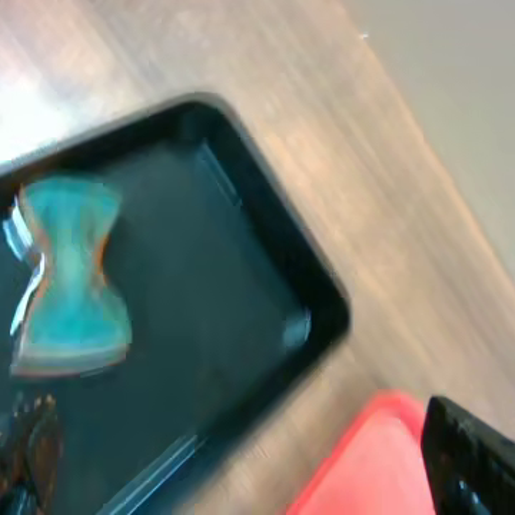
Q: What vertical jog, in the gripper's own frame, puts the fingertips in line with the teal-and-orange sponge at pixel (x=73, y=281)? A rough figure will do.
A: 4 cm down
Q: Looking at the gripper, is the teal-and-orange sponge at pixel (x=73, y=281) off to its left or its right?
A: Left
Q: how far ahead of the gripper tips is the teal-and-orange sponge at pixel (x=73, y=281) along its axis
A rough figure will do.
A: 14 cm
